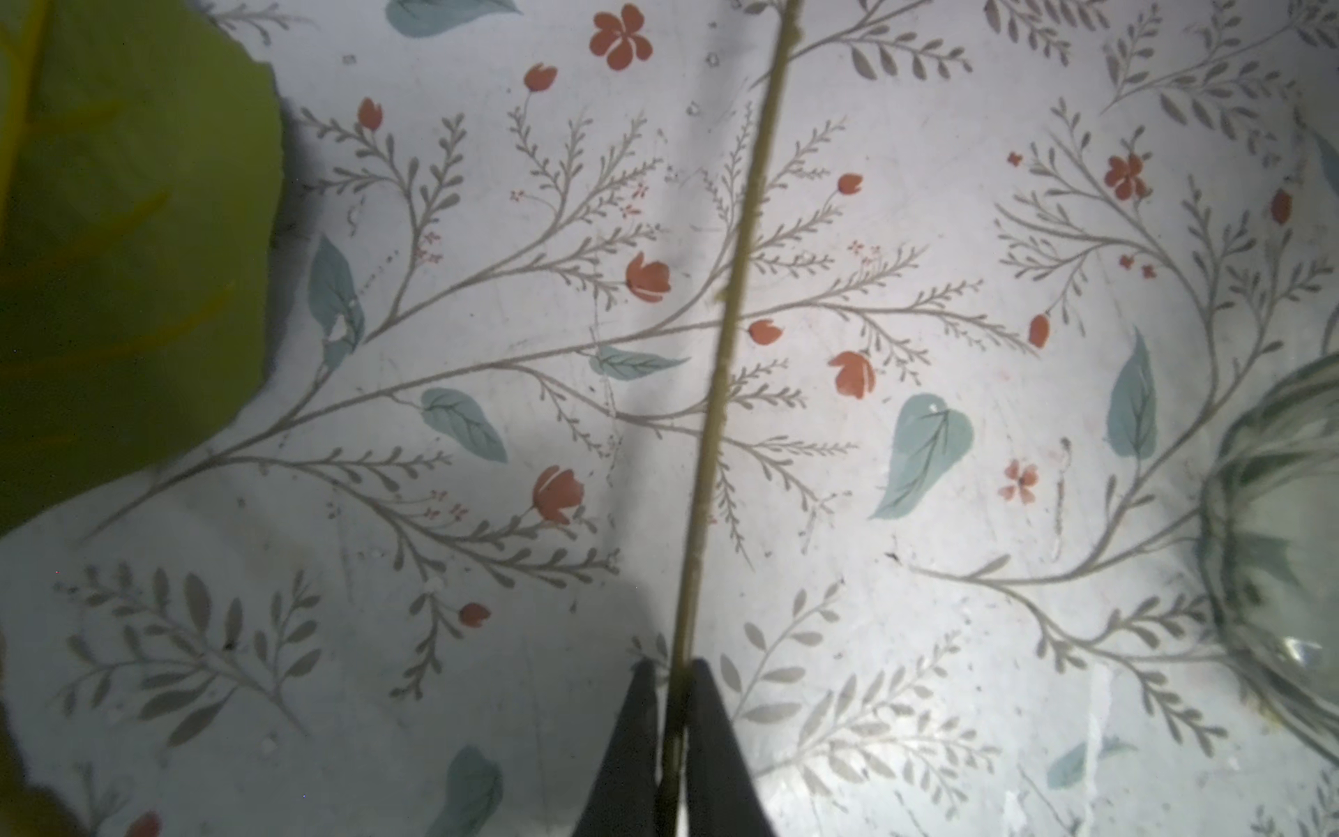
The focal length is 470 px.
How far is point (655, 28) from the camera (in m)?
0.12
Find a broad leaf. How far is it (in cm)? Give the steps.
Position in the image: (932, 437)
Opposite edges: (914, 507), (943, 400)
Span in pixels = √((943 - 914)² + (507 - 400)²) = 111 px
Physical span ≈ 2.7 cm
Depth = focal length · physical span / span in pixels = 470 · 2.7 / 111 = 11.4 cm
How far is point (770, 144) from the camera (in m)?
0.12
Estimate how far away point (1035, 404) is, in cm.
12.1
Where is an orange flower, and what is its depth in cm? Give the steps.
Position in the image: (616, 30)
Opposite edges: (590, 47), (638, 32)
Span in pixels = √((638 - 590)² + (47 - 32)²) = 50 px
Physical span ≈ 1.3 cm
Depth = focal length · physical span / span in pixels = 470 · 1.3 / 50 = 12.2 cm
